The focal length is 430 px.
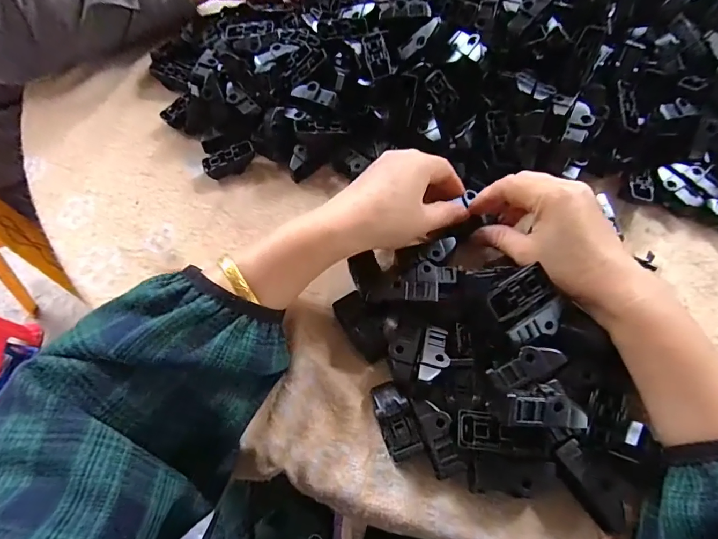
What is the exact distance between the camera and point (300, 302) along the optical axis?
0.321 m

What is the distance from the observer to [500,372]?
0.256 m

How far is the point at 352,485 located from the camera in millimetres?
260

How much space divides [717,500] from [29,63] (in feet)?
2.182

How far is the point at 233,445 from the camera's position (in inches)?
10.57

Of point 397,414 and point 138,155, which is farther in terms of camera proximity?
point 138,155

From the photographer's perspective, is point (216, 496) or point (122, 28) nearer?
point (216, 496)

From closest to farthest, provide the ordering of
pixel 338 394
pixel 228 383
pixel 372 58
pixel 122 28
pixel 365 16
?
pixel 228 383 < pixel 338 394 < pixel 372 58 < pixel 365 16 < pixel 122 28

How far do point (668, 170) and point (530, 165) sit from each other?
0.406ft

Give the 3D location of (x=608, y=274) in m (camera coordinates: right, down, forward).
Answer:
(0.150, 0.003, 0.256)

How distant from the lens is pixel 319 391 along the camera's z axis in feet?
0.943

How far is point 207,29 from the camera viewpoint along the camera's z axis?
469 millimetres

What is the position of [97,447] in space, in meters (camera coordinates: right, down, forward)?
(-0.131, 0.089, 0.213)

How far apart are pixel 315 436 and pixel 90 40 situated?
462 mm

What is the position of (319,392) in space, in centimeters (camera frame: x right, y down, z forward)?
(-2.7, 8.3, 28.7)

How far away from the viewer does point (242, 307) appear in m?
0.258

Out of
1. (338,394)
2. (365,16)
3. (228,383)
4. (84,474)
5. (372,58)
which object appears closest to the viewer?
(84,474)

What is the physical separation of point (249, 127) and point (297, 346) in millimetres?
209

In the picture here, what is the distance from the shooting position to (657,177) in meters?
0.360

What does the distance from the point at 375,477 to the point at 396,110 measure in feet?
0.938

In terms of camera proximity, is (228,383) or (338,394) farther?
(338,394)

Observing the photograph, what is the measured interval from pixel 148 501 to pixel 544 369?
227mm

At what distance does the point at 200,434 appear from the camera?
258 mm
